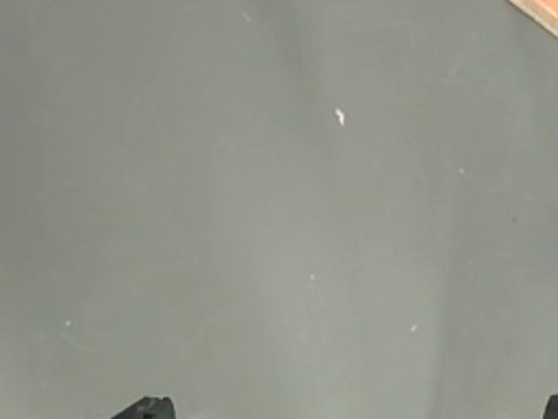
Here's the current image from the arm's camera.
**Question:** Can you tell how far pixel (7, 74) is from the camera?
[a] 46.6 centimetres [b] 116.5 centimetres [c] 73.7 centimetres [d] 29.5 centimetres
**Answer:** [d]

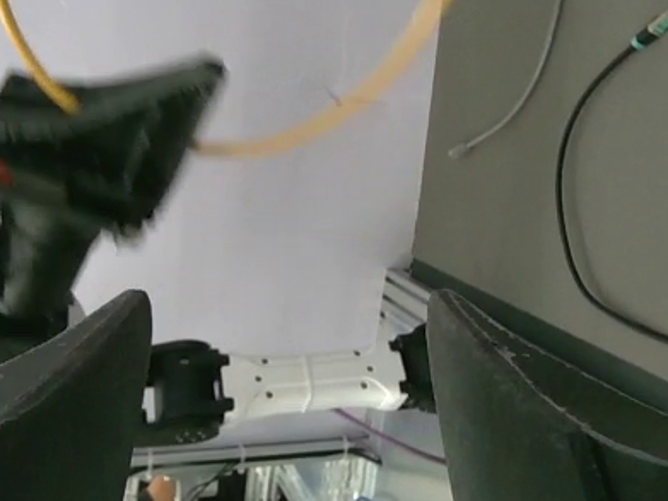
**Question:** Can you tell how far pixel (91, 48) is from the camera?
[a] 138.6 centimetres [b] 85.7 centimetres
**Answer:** [b]

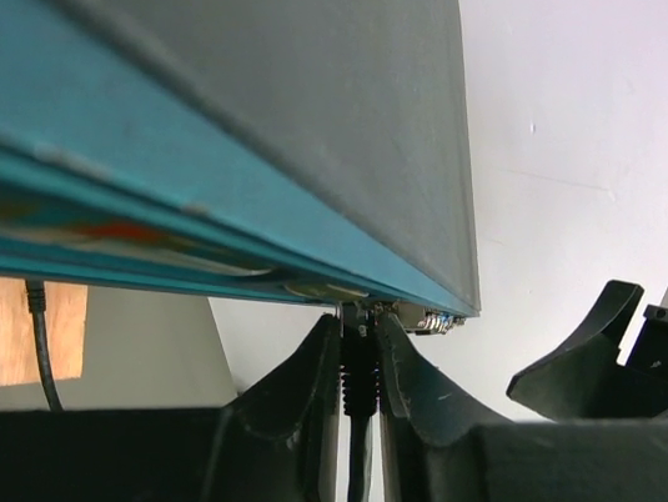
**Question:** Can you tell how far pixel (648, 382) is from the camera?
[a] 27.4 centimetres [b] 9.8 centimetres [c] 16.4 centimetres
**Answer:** [a]

